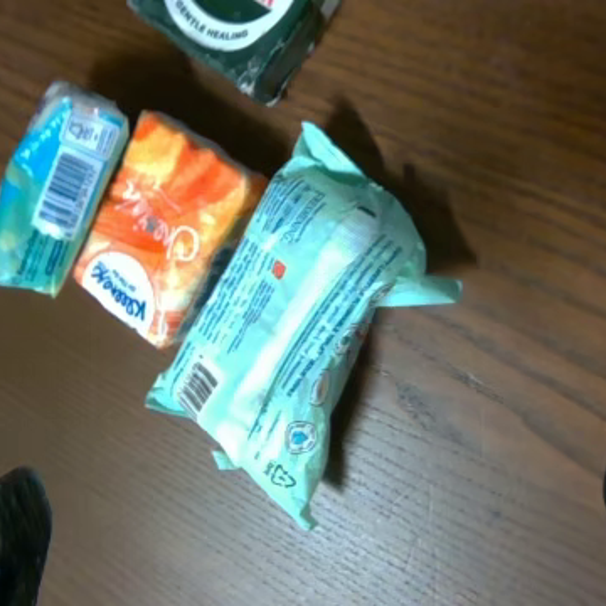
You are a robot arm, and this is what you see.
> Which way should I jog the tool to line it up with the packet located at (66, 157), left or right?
left
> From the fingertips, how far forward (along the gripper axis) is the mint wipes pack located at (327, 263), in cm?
approximately 9 centimeters
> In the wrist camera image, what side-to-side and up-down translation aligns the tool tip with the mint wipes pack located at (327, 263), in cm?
1 centimeter right, then 1 centimeter up
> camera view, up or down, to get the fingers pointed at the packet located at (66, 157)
up
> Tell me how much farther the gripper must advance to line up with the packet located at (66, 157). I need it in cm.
approximately 12 centimeters
